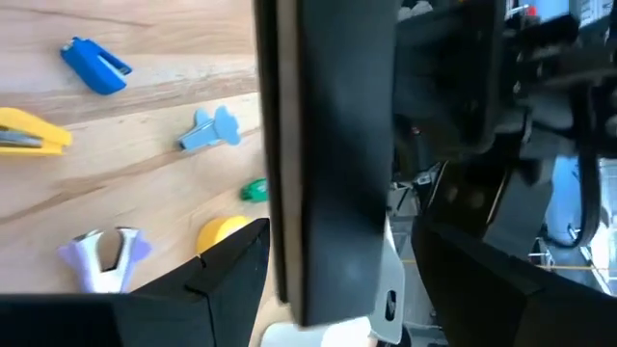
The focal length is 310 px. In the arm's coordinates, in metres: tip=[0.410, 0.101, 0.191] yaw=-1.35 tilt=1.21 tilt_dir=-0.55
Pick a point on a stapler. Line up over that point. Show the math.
Stapler: pixel (328, 145)
Spot straight below the gripper: (340, 228)
Gap right in the picture: about -0.023 m
Gap up in the picture: about 0.020 m
Picture right, in the arm's axes = (cos(yaw), sin(yaw)) = (cos(-1.35), sin(-1.35)) = (0.219, -0.976)
Picture up, in the arm's axes = (-sin(yaw), cos(yaw)) = (0.976, 0.219)
Move = gap right * picture right + gap up * picture up = -0.023 * (0.219, -0.976) + 0.020 * (0.976, 0.219) = (0.014, 0.027) m
Goal = tip + move = (0.410, 0.101) + (0.014, 0.027) = (0.424, 0.128) m
Distance to move = sqrt(0.014^2 + 0.027^2) = 0.030 m
Lined up before the move (within 0.02 m)? 0.030 >= 0.02, so no
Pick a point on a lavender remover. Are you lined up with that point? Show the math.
Lavender remover: pixel (108, 280)
Spot straight below the gripper: (340, 228)
Gap right in the picture: about 0.026 m, ignoring height (the point only appears left of the landing spot because of the viewpoint)
Gap up in the picture: about -0.014 m
Picture right, in the arm's axes = (cos(yaw), sin(yaw)) = (cos(-1.35), sin(-1.35)) = (0.219, -0.976)
Picture up, in the arm's axes = (-sin(yaw), cos(yaw)) = (0.976, 0.219)
Move = gap right * picture right + gap up * picture up = 0.026 * (0.219, -0.976) + (-0.014) * (0.976, 0.219) = (-0.008, -0.028) m
Goal = tip + move = (0.410, 0.101) + (-0.008, -0.028) = (0.402, 0.073) m
Distance to move = sqrt((-0.008)^2 + (-0.028)^2) = 0.029 m
Lined up (within 0.02 m)? 0.029 >= 0.02, so no
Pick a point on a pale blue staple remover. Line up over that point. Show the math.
Pale blue staple remover: pixel (210, 129)
Spot straight below the gripper: (340, 228)
Gap right in the picture: about 0.070 m, ignoring height (the point only appears left of the landing spot because of the viewpoint)
Gap up in the picture: about 0.114 m
Picture right, in the arm's axes = (cos(yaw), sin(yaw)) = (cos(-1.35), sin(-1.35)) = (0.219, -0.976)
Picture up, in the arm's axes = (-sin(yaw), cos(yaw)) = (0.976, 0.219)
Move = gap right * picture right + gap up * picture up = 0.070 * (0.219, -0.976) + 0.114 * (0.976, 0.219) = (0.127, -0.043) m
Goal = tip + move = (0.410, 0.101) + (0.127, -0.043) = (0.537, 0.058) m
Distance to move = sqrt(0.127^2 + (-0.043)^2) = 0.134 m
Lined up before the move (within 0.02 m)? 0.134 >= 0.02, so no
